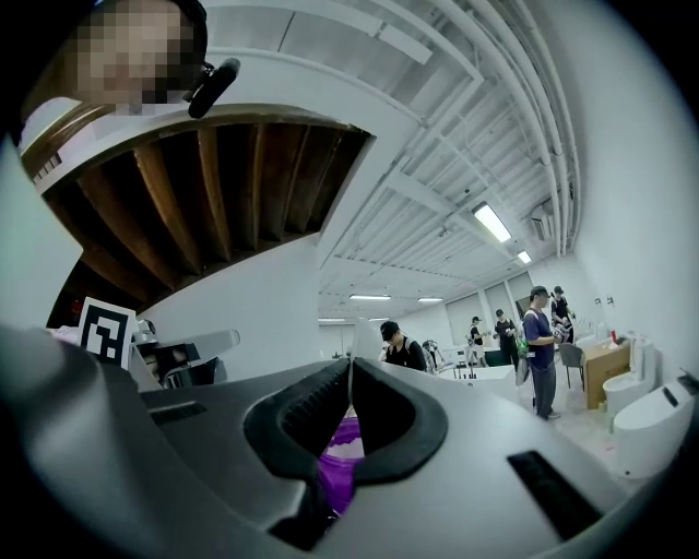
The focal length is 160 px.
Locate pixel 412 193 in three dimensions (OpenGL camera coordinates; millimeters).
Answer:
(574, 801, -1415)

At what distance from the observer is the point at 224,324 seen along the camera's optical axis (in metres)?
1.192

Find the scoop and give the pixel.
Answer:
(364, 341)

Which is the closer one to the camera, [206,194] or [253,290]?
[206,194]

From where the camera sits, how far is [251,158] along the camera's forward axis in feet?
2.263

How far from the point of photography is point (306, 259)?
73.08 inches

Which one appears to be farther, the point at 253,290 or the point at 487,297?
the point at 487,297

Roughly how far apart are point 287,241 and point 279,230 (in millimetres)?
212

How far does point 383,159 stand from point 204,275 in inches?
69.74

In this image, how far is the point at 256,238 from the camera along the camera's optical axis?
131.6 cm

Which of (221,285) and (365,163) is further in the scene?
(221,285)

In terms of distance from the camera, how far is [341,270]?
10.066 ft

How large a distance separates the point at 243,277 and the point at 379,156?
61.40 inches

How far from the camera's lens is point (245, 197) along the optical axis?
0.917m

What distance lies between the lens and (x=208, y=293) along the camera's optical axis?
3.902ft

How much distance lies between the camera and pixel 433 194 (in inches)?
61.59

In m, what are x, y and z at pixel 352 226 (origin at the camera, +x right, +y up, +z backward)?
(0.003, 0.556, -1.733)

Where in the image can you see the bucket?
(339, 460)

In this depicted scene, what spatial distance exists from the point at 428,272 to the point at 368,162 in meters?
2.981
